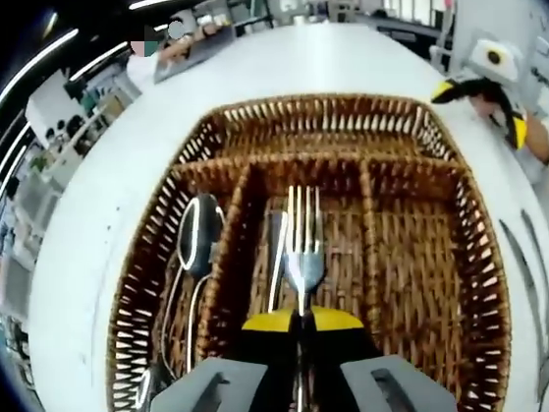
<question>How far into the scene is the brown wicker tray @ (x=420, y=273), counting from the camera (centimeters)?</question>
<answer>11.4cm</answer>
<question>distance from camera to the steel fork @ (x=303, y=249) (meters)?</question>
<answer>0.139m</answer>
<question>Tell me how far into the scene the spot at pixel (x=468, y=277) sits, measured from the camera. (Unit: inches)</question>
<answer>3.6in</answer>
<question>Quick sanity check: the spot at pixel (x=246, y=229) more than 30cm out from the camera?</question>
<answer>No</answer>
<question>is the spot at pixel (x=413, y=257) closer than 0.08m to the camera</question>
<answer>No</answer>
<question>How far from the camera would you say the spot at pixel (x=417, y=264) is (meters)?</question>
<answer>0.118m</answer>
